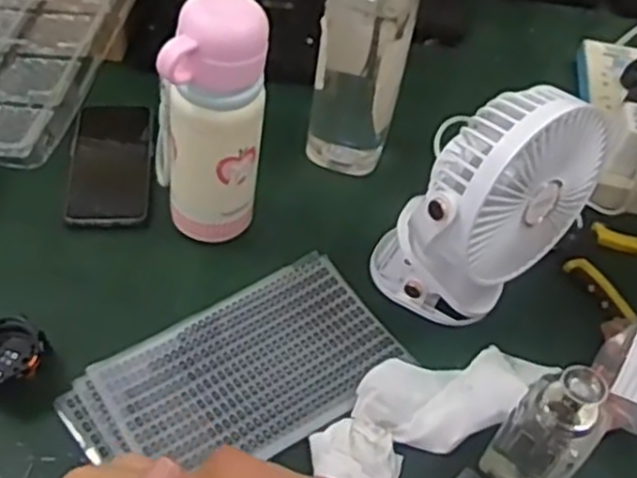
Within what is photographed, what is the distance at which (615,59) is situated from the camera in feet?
2.857

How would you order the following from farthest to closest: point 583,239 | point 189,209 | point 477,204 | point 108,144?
1. point 108,144
2. point 583,239
3. point 189,209
4. point 477,204

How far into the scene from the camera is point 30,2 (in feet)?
2.157

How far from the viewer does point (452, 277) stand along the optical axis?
0.626m

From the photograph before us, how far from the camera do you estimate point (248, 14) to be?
533 millimetres

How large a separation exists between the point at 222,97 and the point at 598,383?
321 mm

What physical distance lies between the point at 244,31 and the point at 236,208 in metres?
0.168

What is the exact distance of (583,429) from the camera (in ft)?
1.611

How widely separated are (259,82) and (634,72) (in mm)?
471

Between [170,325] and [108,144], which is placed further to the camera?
[108,144]

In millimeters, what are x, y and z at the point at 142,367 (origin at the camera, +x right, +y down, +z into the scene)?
(-136, 99, 567)

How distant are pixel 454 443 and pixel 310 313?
155 millimetres

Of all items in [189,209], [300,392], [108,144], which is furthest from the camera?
[108,144]

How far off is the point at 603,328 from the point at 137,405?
394 mm

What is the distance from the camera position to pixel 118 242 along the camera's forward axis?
663 millimetres

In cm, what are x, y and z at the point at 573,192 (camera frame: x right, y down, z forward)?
(18.9, -3.4, 57.1)

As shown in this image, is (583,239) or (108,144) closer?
(583,239)

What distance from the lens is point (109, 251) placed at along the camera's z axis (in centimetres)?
65.3

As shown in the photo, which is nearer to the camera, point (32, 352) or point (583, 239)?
point (32, 352)

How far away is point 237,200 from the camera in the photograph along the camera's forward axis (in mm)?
636

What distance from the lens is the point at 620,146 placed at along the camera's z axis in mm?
730

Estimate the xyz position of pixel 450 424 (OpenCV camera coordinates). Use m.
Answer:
(0.097, 0.137, 0.555)

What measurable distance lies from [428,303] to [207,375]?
19.4 cm
